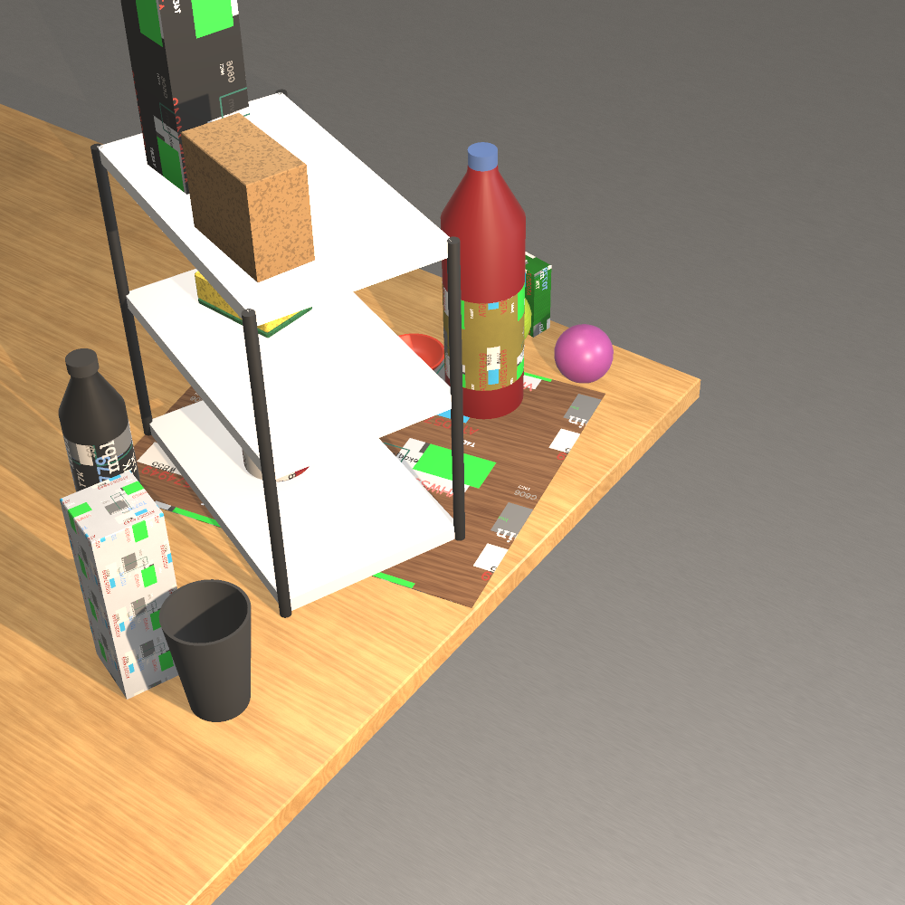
### Report the depth value at the bottle near (488, 286).
around 5.4 feet

### Find the real distance, not the image one, between the bottle near (488, 286) and the box near (249, 196).
around 1.3 feet

### How much distance separates the camera from the cup near (215, 662)?
around 4.5 feet

### For the box near (249, 196) and the spot at (359, 380), which is farther from the camera?
the spot at (359, 380)

